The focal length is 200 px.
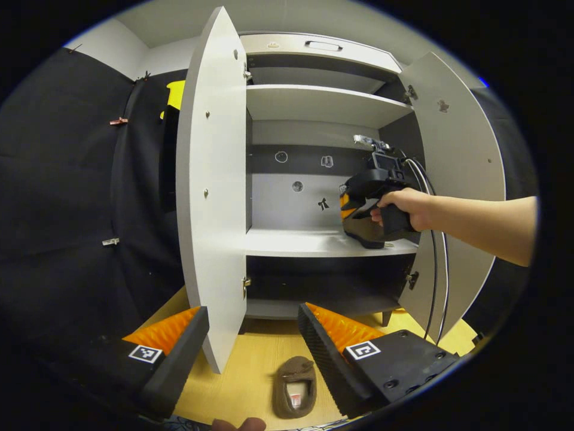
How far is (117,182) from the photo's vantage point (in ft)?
2.11

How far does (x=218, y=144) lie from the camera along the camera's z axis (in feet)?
0.71

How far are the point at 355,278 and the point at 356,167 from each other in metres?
0.45

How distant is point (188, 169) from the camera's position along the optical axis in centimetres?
14.7

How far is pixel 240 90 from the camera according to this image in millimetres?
307

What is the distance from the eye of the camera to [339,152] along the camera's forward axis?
660mm

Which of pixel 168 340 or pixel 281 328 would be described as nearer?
pixel 168 340

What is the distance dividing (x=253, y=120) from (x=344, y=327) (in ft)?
2.37

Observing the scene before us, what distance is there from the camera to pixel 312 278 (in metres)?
0.62

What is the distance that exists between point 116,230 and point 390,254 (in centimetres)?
110.4

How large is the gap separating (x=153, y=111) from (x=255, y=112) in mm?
663

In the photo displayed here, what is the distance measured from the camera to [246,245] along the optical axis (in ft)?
1.46

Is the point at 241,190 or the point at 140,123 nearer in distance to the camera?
the point at 241,190

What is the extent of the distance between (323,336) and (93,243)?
0.95 metres

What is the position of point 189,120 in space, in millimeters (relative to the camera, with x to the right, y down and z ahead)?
(-84, -101, 138)

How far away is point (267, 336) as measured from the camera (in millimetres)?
460

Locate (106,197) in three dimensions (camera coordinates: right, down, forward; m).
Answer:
(-0.834, -0.101, 0.591)

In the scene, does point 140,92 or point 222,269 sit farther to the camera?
point 140,92

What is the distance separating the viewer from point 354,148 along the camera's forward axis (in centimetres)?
66.0

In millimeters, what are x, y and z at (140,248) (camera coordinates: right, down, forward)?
(-757, 202, 769)

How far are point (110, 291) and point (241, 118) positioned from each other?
1.01 m

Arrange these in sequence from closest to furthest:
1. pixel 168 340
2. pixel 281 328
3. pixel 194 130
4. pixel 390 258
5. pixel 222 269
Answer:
1. pixel 168 340
2. pixel 194 130
3. pixel 222 269
4. pixel 281 328
5. pixel 390 258

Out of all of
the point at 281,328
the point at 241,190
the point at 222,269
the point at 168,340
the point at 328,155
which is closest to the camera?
the point at 168,340
